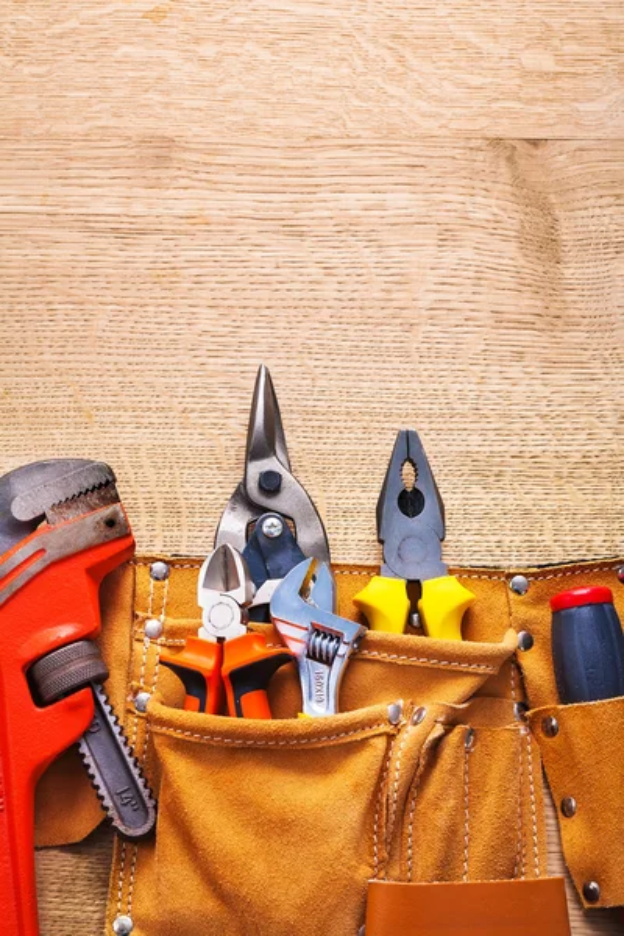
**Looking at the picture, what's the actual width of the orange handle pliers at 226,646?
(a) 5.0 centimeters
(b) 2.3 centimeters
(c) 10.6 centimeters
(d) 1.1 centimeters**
(a) 5.0 centimeters

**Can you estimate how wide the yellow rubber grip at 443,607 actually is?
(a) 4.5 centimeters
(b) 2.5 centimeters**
(b) 2.5 centimeters

